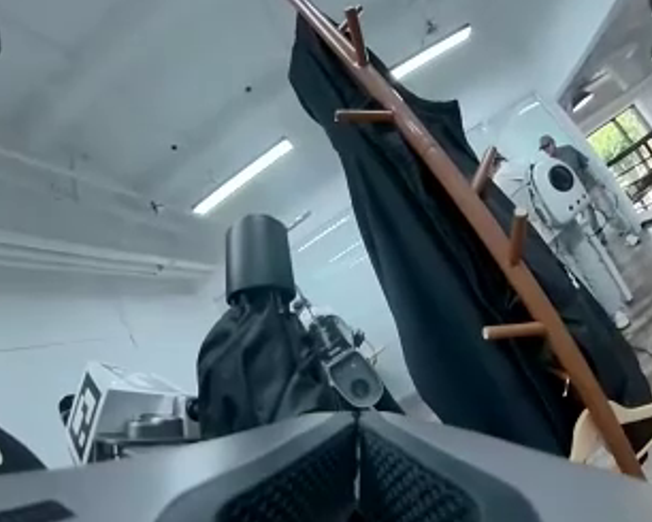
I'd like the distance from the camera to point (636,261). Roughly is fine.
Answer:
It's 94 inches away.
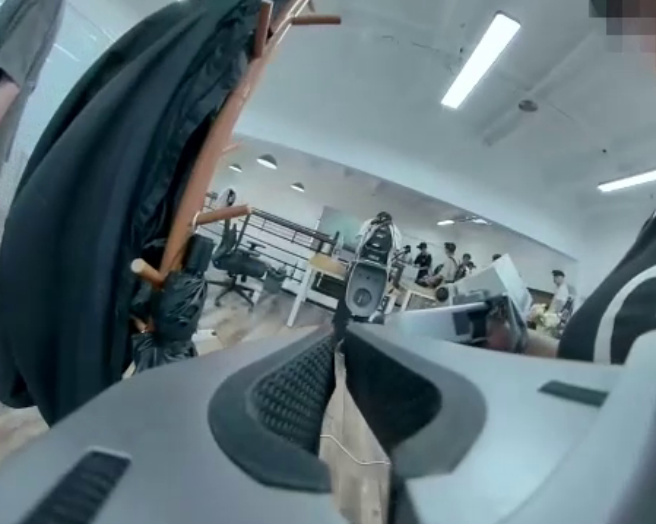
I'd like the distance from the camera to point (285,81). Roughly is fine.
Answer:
It's 111 inches away.
